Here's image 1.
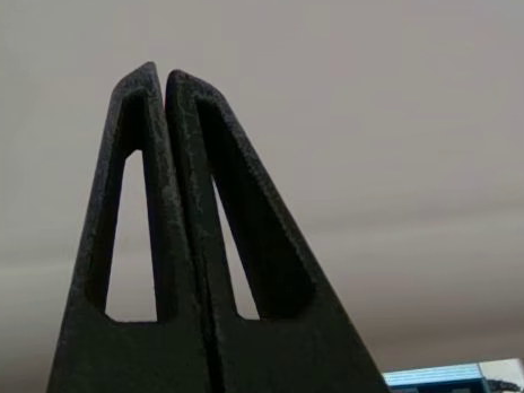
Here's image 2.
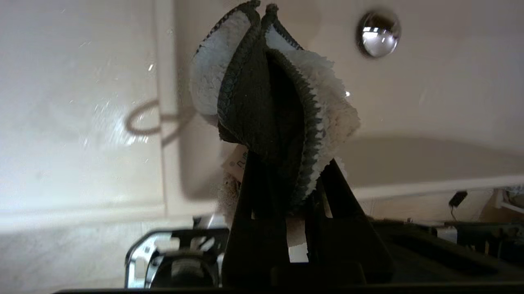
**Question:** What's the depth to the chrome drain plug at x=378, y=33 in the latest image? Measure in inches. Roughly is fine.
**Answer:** Estimated at 15 inches.

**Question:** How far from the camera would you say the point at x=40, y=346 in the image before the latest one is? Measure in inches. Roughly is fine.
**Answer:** The depth is 9 inches.

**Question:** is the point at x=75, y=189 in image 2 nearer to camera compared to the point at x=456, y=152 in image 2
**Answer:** yes

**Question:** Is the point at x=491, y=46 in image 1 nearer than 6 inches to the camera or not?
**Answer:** no

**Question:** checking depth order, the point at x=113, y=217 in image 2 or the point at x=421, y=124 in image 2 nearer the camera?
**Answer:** The closer one is the point at x=113, y=217 in image 2.

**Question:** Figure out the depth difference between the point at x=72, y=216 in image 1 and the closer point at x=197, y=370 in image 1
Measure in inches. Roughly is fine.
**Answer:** Close to 7 inches.

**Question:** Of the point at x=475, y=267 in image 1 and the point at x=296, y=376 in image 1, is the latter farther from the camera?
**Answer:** no

